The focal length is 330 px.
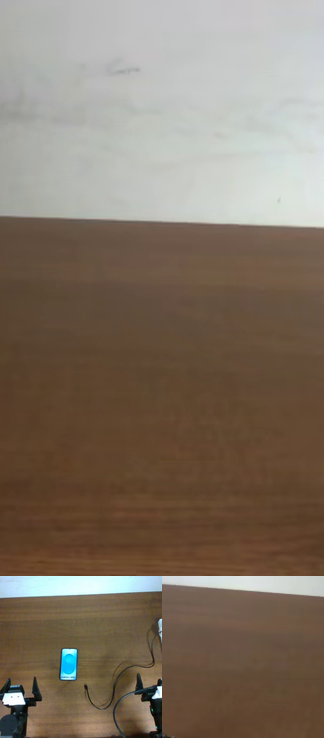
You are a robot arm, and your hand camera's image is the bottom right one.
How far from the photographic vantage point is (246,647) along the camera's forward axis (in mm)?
472

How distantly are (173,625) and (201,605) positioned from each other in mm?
78

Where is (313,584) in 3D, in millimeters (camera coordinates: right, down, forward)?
(131, -137, 600)

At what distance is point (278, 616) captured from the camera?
54.8 cm

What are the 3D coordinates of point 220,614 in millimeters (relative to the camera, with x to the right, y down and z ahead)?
(-34, -71, 568)

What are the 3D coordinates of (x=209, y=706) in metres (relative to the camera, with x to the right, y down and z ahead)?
(-0.033, 0.053, 0.376)

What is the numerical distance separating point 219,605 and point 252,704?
271 mm

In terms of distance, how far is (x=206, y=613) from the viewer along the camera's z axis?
0.574 meters

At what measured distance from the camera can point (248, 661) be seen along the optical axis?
44.2 cm

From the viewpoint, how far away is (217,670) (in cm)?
43.1

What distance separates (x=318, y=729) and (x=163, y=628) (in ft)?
1.008

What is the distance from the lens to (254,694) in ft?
1.264

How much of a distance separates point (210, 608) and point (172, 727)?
10.99 inches

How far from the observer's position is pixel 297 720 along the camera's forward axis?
34.1 cm

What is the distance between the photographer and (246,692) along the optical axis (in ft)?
1.274

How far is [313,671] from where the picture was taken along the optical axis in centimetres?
41.1
